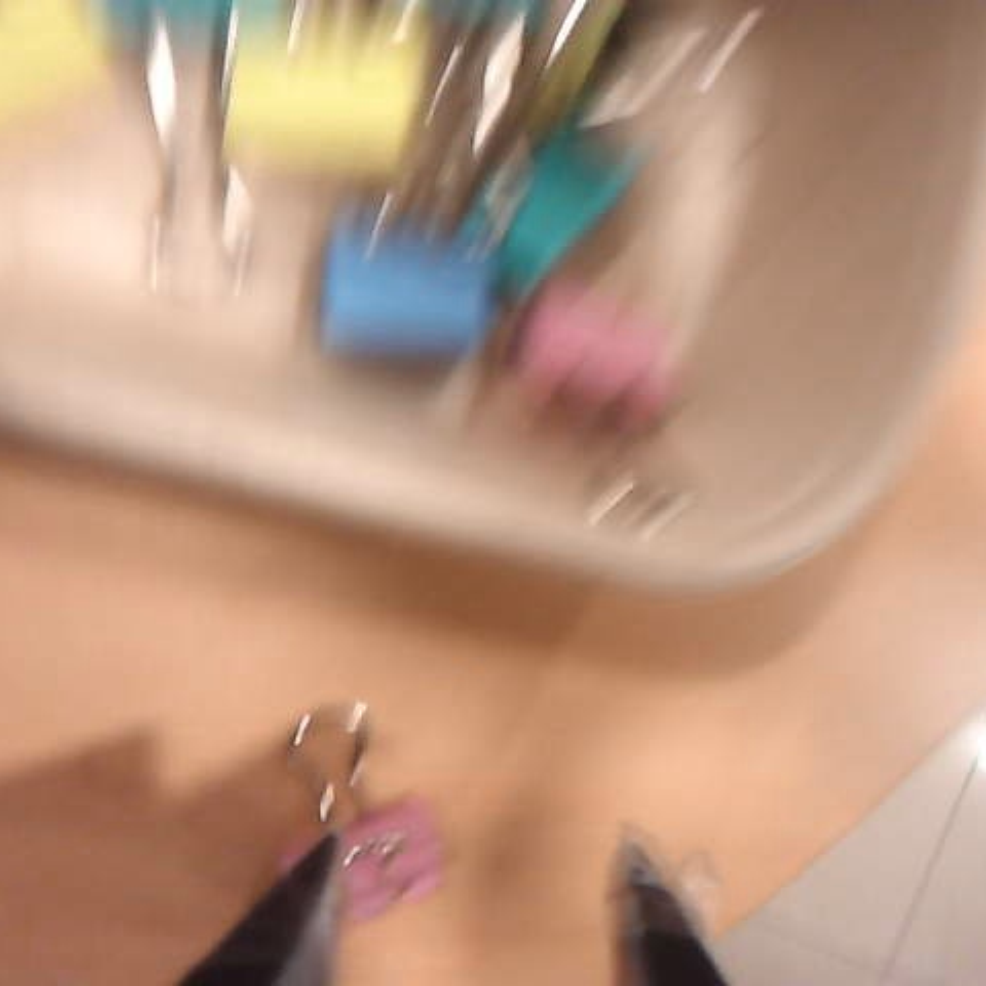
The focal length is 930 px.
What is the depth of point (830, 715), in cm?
20.0
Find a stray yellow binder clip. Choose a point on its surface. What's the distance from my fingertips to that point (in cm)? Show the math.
Where the fingertips would meet: pixel (476, 869), depth ≈ 9.5 cm
Stray yellow binder clip: pixel (329, 103), depth ≈ 12.8 cm
Forward = object depth - fingertip depth = 12.8 - 9.5 = 3.3 cm
Right of the fingertips ≈ -2.3 cm
Down from the fingertips ≈ -9.1 cm
Straight-line distance = √(forward² + right² + down²) = √(3.3² + (-2.3)² + (-9.1)²) = 9.9 cm
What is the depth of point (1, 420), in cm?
13.5
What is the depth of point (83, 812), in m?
0.147
